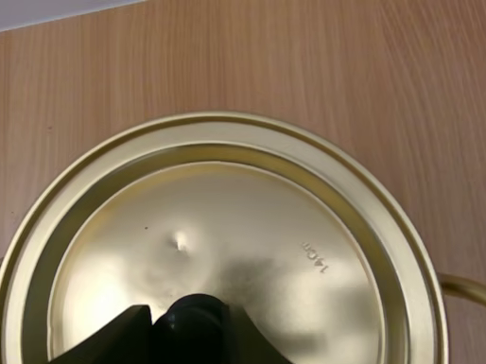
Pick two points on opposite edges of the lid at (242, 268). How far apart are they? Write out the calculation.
Actual span ~ 17.7 cm
Endpoints: (17, 232), (439, 300)
Span in the image = sqrt((439 - 17)**2 + (300 - 232)**2) = 427 px
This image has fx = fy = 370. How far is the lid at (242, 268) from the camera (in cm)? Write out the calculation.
Depth = focal length * actual span / span in the image = 370 * 17.7 / 427 = 15.3 cm
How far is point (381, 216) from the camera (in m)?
0.140
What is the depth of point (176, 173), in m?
0.162
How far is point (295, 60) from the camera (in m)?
0.235
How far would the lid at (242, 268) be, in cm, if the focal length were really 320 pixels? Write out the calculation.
Depth = focal length * actual span / span in the image = 320 * 17.7 / 427 = 13.3 cm
